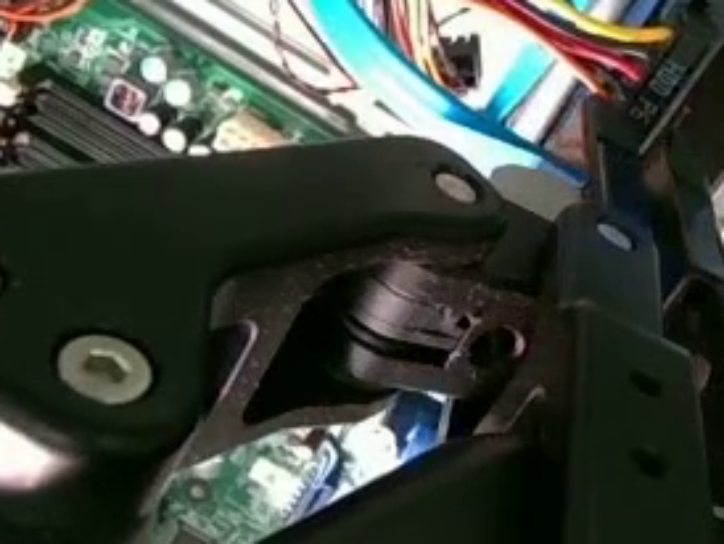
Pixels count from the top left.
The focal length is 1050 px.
point 46,444 z distance from camera ... 2.8 in
closer to viewer point 579,315 vs point 104,154 ... Point 579,315
point 252,423 depth estimate ... 4.4 in
est. distance point 252,423 to point 630,339 ... 1.6 in
point 130,360 depth ... 3.0 in
point 630,339 distance from lens ... 3.8 in
depth at point 569,268 ... 4.4 in
